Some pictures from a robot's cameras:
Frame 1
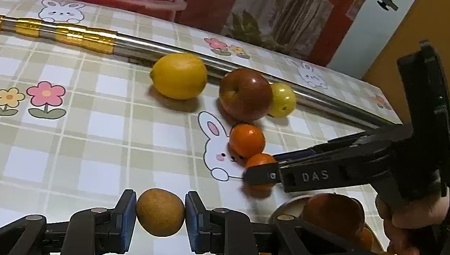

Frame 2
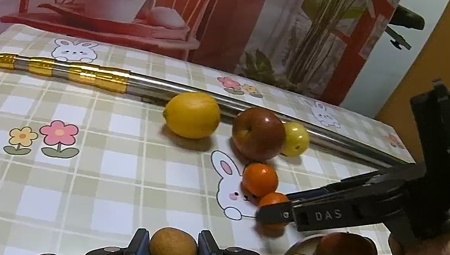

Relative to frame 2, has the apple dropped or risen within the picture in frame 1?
risen
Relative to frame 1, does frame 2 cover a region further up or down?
up
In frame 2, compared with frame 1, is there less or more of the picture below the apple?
less
